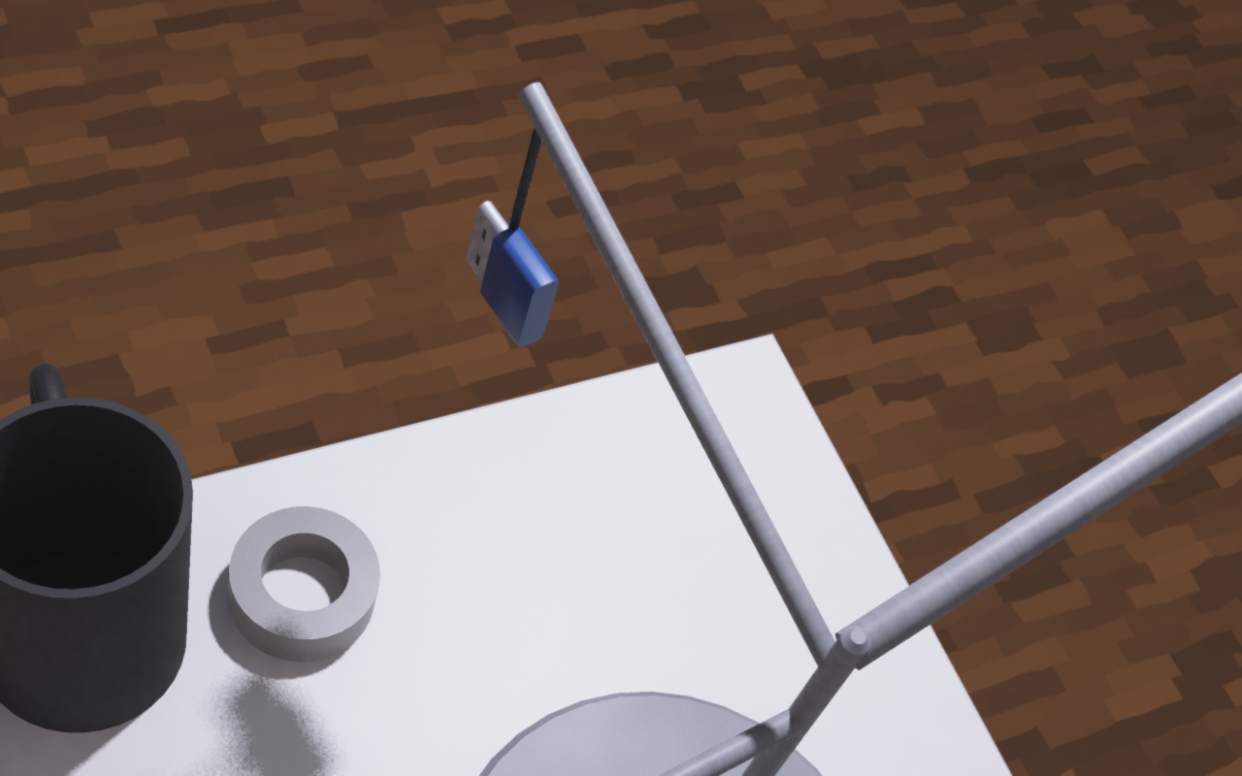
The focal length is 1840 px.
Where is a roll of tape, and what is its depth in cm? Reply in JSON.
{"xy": [283, 622], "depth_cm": 65.9}
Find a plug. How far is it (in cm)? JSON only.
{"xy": [511, 275], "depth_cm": 54.6}
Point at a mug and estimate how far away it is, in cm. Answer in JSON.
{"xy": [89, 532], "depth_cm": 66.3}
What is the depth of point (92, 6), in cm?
195.5
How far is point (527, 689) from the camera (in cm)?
68.6
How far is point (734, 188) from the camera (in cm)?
200.6
